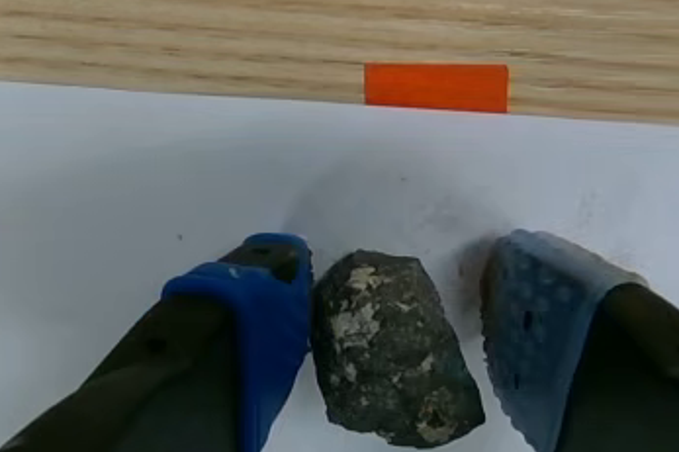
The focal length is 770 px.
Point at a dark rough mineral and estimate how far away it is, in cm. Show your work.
Pixel: (394, 380)
Endpoints: (343, 259), (421, 447)
Size in pixels = √((421 − 343)² + (447 − 259)²) = 204 px
Actual size ≈ 3.3 cm
Depth = focal length × actual size / size in pixels = 770 × 3.3 / 204 = 12.5 cm
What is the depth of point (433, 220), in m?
0.114
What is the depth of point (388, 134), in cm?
10.9
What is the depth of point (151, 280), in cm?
11.8
